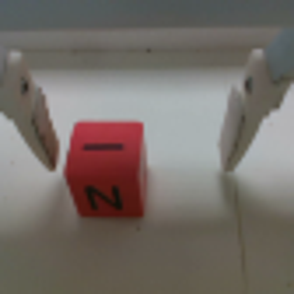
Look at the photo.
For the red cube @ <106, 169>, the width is 1.4 inches.
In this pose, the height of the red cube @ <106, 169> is 1.4 inches.
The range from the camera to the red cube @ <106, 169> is 6.6 inches.
